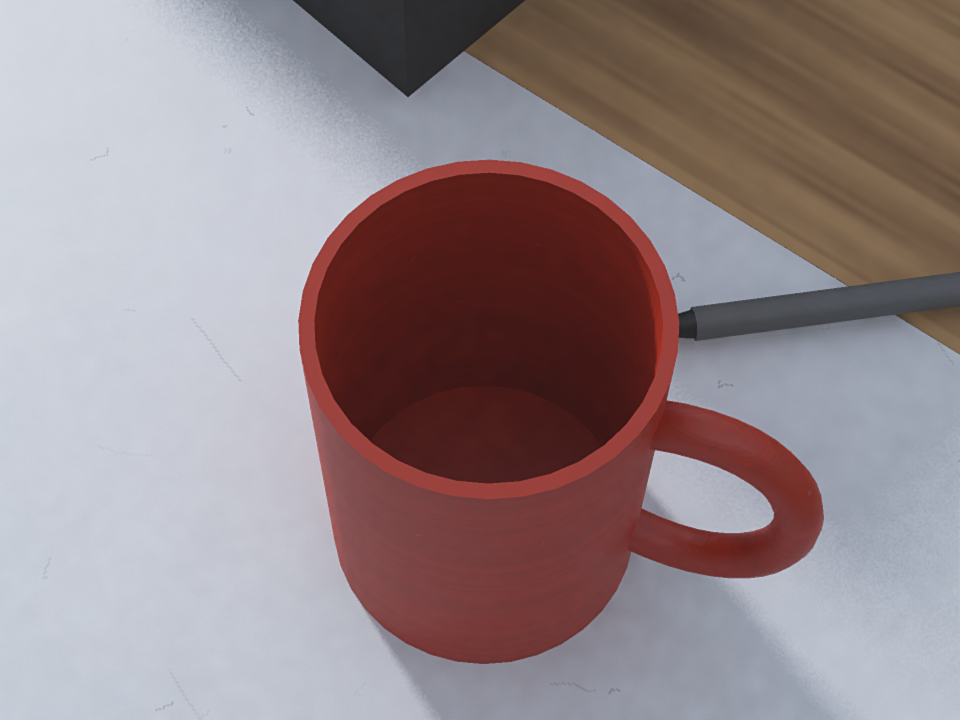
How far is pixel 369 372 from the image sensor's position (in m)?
0.411

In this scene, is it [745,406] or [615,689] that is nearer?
[615,689]

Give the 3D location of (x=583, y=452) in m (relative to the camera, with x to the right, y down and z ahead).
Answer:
(0.025, 0.022, 0.439)

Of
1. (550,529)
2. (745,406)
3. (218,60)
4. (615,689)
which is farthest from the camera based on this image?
(218,60)

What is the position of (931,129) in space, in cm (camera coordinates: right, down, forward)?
(11.9, -6.0, 48.4)

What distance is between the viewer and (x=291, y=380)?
17.78 inches

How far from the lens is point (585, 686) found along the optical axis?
0.418 meters

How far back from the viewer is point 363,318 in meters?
0.387

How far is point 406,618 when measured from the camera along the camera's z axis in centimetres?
40.5

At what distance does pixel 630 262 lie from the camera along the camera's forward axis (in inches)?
14.16

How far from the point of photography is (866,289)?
454mm

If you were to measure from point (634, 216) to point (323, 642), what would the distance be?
0.136 m

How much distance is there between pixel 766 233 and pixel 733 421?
12.9cm

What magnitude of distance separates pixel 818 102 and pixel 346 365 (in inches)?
6.57

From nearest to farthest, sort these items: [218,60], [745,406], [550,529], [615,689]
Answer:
[550,529]
[615,689]
[745,406]
[218,60]

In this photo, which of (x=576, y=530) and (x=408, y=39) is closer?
(x=576, y=530)

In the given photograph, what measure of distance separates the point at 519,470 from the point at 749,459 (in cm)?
9.7

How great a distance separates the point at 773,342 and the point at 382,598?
0.400 ft

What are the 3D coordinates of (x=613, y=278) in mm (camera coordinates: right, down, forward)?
(27, -16, 372)

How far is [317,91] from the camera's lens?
48.9cm

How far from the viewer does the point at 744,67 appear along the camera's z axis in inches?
19.39

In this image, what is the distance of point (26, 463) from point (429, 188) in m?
0.140

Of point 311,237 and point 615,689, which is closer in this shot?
point 615,689
